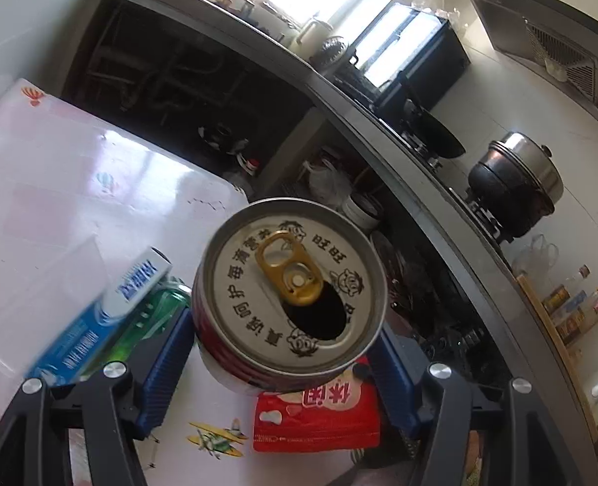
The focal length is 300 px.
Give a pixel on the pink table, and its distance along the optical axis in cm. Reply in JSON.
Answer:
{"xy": [42, 181], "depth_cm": 30.5}

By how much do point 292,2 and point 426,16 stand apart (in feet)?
2.472

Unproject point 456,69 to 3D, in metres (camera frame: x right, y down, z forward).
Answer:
(0.799, -0.842, 1.171)

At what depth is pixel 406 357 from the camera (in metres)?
0.089

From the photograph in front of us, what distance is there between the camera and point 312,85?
1.124 meters

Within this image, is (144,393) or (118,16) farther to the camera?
(118,16)

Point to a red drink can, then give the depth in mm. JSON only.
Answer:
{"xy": [291, 287], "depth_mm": 92}

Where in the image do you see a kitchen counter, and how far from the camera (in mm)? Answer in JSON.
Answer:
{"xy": [396, 151], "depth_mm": 796}

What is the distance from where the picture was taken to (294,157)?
47.13 inches

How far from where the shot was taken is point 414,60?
1090mm

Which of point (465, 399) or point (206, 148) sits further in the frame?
point (206, 148)

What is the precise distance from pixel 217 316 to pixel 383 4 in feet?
6.093

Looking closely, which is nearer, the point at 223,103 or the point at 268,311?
the point at 268,311

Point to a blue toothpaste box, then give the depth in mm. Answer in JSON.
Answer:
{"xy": [101, 314], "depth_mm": 225}

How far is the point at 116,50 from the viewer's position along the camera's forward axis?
106.0cm

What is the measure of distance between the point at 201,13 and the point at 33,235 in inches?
39.06

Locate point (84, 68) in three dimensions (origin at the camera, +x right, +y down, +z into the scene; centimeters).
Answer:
(-101.6, -84.6, 100.2)

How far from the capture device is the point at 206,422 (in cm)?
27.3

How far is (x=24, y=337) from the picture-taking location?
18.8 cm

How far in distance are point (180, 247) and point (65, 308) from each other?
20.5 cm

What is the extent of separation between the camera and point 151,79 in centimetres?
120.3

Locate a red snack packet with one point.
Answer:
(317, 412)
